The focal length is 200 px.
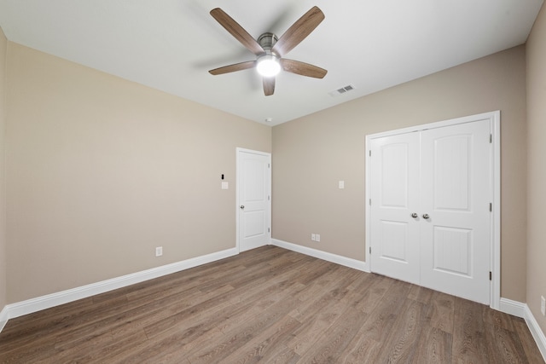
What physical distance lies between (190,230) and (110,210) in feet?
3.68

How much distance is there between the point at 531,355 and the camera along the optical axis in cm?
157

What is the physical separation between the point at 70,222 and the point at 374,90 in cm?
428

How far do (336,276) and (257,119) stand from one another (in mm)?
3222

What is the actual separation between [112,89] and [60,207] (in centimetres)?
154

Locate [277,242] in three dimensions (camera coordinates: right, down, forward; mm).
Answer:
(103, 1327, 4465)

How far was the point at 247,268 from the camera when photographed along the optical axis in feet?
10.6

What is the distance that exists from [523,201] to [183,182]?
4102 mm

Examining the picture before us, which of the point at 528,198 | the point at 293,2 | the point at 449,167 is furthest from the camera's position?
the point at 449,167

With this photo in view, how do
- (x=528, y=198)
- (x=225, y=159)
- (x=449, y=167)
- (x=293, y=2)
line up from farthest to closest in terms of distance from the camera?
(x=225, y=159) > (x=449, y=167) > (x=528, y=198) > (x=293, y=2)

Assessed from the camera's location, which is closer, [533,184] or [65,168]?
[533,184]

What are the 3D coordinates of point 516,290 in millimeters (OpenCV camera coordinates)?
(2442, 1086, 2043)

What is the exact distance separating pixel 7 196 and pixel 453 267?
4.85 metres

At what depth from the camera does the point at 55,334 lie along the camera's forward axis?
181cm

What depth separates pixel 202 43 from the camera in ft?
6.70

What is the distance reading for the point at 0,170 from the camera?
76.1 inches

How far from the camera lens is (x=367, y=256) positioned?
3.12m

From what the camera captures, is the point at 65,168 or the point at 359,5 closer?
the point at 359,5

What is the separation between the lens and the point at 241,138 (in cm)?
407

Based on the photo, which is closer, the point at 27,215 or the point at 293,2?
the point at 293,2

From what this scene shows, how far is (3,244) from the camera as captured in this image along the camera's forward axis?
1.97 metres

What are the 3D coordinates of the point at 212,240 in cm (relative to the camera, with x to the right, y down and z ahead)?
(-108, 104, 360)

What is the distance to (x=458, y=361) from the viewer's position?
153 cm
